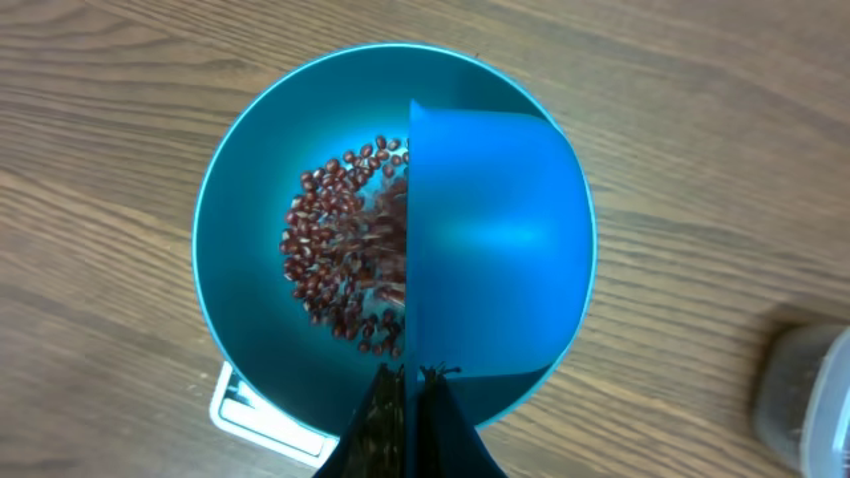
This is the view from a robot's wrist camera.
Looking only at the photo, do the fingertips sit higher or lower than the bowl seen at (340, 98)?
Lower.

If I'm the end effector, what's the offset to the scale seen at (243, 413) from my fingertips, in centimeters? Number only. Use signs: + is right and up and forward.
[-10.9, -13.4, +11.9]

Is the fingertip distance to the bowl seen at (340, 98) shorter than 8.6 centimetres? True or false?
False.

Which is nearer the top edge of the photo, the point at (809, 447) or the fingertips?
The fingertips.

